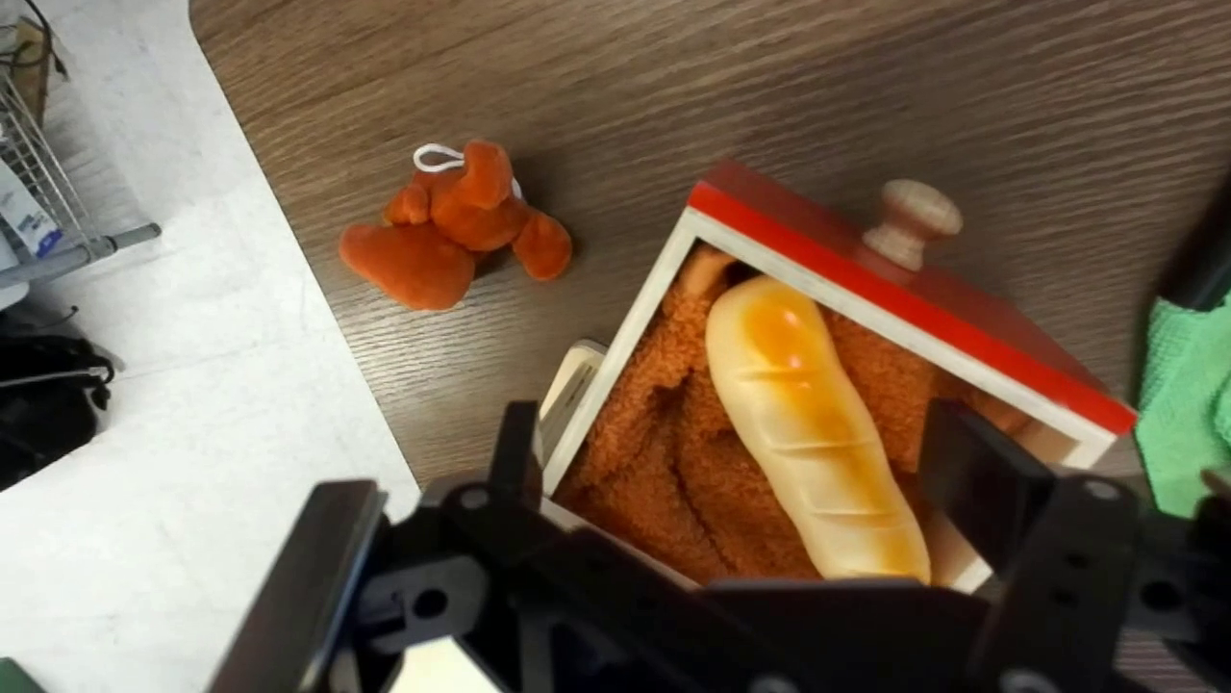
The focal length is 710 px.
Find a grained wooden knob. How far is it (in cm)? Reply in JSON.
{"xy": [920, 218], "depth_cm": 18.5}
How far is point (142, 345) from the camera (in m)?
1.36
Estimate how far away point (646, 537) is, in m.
0.21
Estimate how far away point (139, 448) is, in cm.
148.4
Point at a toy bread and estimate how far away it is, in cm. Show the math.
Pixel: (801, 420)
Edges: (761, 468), (870, 416)
Size in the image = sqrt((870 - 761)^2 + (468 - 416)^2) = 121 px
Physical size ≈ 3.0 cm
Depth = focal length * physical size / size in the image = 710 * 3.0 / 121 = 17.6 cm
